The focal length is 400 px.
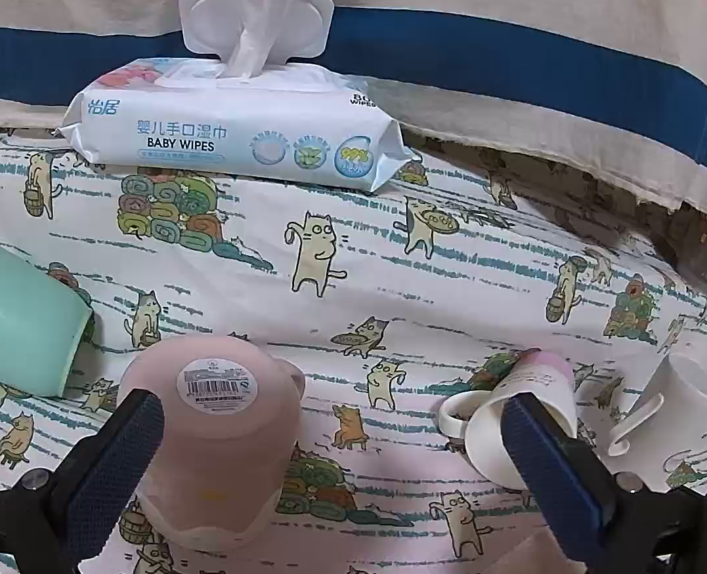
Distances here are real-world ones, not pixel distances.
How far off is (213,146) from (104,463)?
183 mm

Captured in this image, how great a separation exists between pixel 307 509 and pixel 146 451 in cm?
14.8

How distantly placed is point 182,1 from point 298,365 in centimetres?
28.2

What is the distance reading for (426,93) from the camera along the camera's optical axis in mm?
293

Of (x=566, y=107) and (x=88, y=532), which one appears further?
(x=566, y=107)

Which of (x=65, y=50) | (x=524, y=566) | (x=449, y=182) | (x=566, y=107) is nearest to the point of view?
(x=524, y=566)

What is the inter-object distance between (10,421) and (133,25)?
30.4 centimetres

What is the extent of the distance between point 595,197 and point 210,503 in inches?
20.07

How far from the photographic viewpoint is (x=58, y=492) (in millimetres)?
57

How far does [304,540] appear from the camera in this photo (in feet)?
0.63

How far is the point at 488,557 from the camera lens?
0.657 ft

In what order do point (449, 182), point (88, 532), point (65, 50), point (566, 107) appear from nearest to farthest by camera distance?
point (88, 532) < point (65, 50) < point (566, 107) < point (449, 182)

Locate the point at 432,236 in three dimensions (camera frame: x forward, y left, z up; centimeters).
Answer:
(26.1, -5.2, 3.3)

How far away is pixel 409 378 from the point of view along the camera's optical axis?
0.33m

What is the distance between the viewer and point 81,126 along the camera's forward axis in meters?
0.19

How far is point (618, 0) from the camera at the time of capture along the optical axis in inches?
7.97

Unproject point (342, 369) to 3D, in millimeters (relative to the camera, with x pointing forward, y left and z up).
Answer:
(318, 9, -65)

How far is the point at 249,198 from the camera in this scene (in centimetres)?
23.8

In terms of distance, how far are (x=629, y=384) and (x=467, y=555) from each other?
30.5 cm

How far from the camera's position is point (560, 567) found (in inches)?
5.81

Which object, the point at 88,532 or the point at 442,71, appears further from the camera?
the point at 442,71

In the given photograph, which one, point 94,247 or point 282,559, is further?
point 94,247

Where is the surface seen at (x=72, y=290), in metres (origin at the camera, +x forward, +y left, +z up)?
(0.239, 0.201, -0.004)
